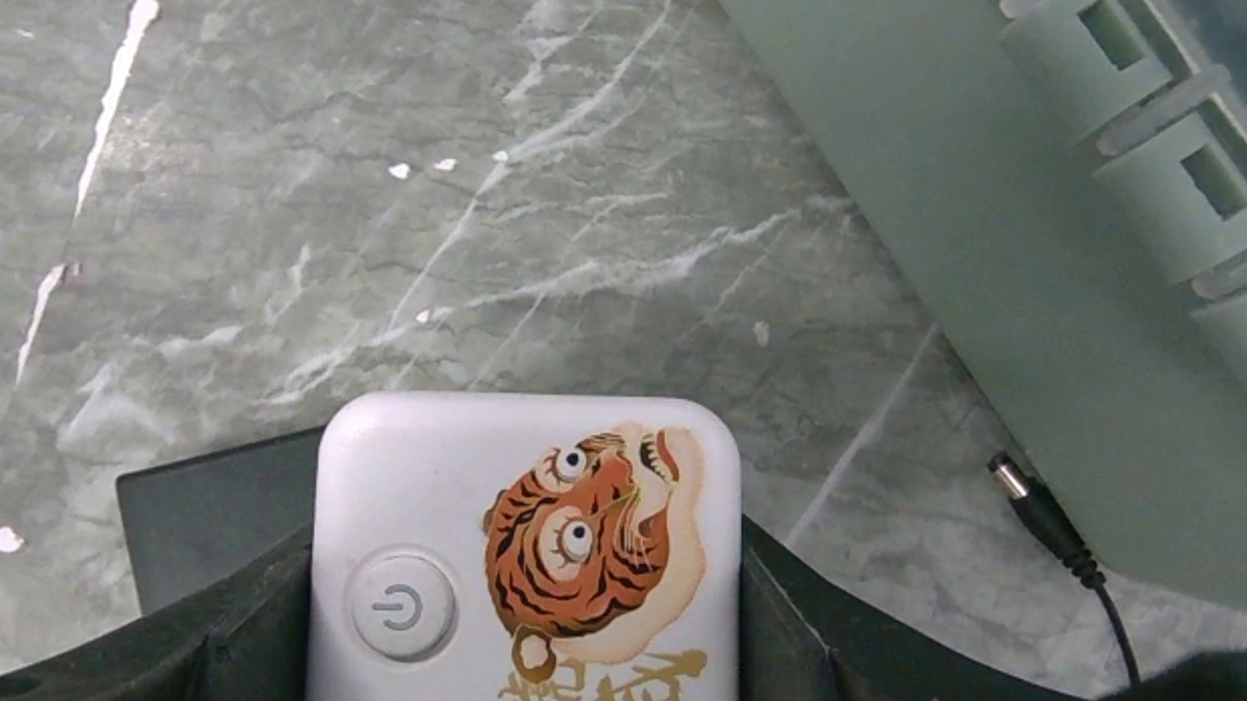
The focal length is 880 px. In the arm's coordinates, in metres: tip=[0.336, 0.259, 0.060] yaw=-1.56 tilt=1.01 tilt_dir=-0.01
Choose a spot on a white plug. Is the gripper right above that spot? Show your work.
White plug: pixel (520, 609)
Going straight down, the gripper lands at: (540, 530)
Gap right in the image ≈ -0.002 m
Gap up in the image ≈ -0.010 m
Image right, in the arm's axes = (cos(yaw), sin(yaw)) = (cos(-1.56), sin(-1.56)) = (0.011, -1.000)
Image up, in the arm's axes = (-sin(yaw), cos(yaw)) = (1.000, 0.011)
Move = gap right × image right + gap up × image up = -0.002 × (0.011, -1.000) + (-0.010) × (1.000, 0.011) = (-0.010, 0.002) m
Target = tip + move = (0.336, 0.259) + (-0.010, 0.002) = (0.326, 0.261) m
Length of the move = √((-0.010)² + 0.002²) = 0.010 m
Lined up (within 0.02 m)? 0.010 < 0.02, so yes
